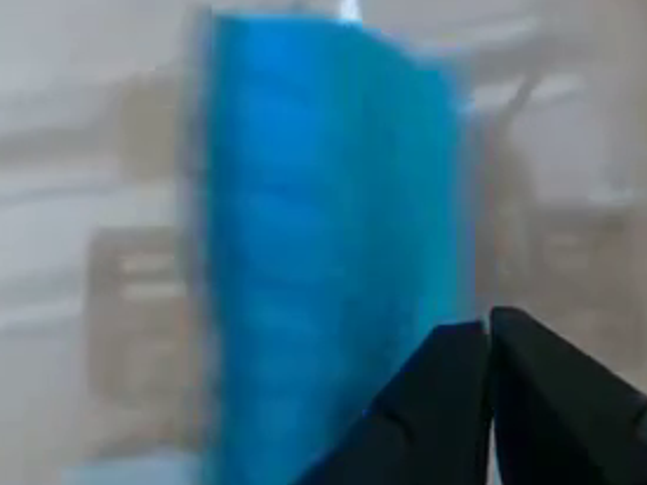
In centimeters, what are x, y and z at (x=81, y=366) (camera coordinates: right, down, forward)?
(-4.2, 2.1, 14.0)

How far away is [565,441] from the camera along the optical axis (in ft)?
0.222

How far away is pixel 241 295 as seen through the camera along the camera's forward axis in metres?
0.132

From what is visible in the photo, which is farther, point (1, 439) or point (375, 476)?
point (1, 439)

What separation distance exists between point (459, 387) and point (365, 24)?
7.6cm

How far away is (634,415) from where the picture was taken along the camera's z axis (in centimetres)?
7.0

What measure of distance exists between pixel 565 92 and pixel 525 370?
2.77 inches

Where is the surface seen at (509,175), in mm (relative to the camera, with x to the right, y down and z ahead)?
(34, -12, 136)

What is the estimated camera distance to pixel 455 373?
0.272 feet

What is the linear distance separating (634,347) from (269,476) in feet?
0.233

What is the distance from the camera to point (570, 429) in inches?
2.67

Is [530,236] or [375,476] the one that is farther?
[530,236]

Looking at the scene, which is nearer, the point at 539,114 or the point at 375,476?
the point at 375,476

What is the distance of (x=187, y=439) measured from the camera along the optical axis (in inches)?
5.58

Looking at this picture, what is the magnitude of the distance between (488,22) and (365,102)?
0.091 feet

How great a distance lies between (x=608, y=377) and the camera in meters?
0.079

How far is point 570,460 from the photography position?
66 millimetres
